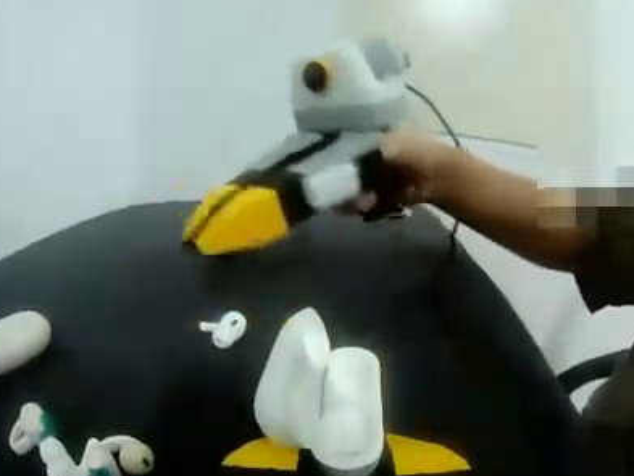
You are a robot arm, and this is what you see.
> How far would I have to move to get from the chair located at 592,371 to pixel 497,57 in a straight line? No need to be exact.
It's about 0.66 metres.
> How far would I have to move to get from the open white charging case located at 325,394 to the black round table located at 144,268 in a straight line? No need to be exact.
It's about 0.29 metres.
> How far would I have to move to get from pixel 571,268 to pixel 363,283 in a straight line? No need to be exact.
It's about 0.21 metres.
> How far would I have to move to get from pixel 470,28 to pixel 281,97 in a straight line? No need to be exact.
It's about 0.45 metres.
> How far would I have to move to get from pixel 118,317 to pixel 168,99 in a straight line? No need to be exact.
It's about 0.68 metres.
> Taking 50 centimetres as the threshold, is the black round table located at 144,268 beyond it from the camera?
no
